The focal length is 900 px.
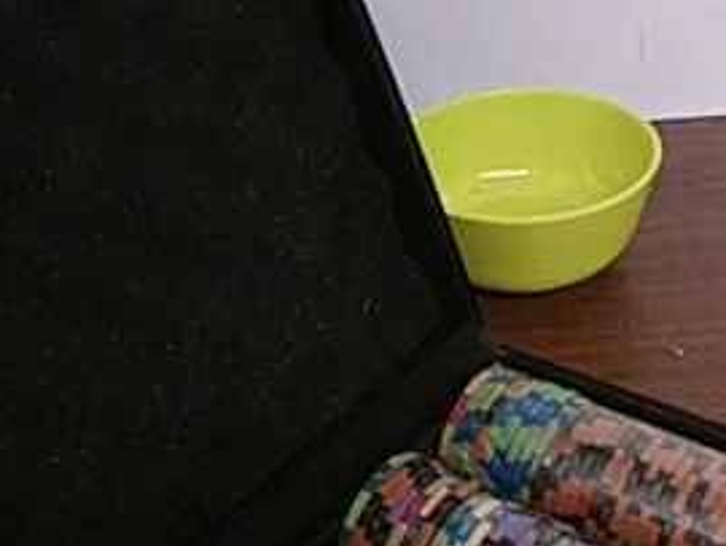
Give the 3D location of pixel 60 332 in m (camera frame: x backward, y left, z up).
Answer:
(-0.204, 0.070, -0.015)

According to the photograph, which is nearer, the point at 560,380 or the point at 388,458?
the point at 388,458

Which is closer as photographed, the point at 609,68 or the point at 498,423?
the point at 498,423

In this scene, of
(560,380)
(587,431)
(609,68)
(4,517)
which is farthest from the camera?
(609,68)

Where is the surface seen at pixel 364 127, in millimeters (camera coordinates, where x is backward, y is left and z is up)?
(-271, -1, 44)

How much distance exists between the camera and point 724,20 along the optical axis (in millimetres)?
459

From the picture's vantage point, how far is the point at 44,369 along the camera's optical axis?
201 millimetres

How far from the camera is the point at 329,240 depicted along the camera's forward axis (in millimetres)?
263

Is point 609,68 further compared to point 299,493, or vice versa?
point 609,68

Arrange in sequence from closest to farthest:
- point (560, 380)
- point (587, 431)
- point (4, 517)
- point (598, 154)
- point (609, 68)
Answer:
point (4, 517) → point (587, 431) → point (560, 380) → point (598, 154) → point (609, 68)

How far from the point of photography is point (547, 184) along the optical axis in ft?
1.320

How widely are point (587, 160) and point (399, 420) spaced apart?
0.184 m

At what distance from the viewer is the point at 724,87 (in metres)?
0.478

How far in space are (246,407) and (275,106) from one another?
8.4 cm

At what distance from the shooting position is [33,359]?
0.652 ft

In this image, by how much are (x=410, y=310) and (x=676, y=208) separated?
0.177 meters

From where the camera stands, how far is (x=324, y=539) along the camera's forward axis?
9.00 inches

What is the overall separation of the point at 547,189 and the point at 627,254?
47 millimetres

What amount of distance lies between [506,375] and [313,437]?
0.192ft

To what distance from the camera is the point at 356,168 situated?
0.885 ft

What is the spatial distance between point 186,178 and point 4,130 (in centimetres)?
5.2

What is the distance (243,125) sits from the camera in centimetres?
24.2

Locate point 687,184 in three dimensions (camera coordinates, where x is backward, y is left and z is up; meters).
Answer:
(-0.416, -0.156, 0.039)
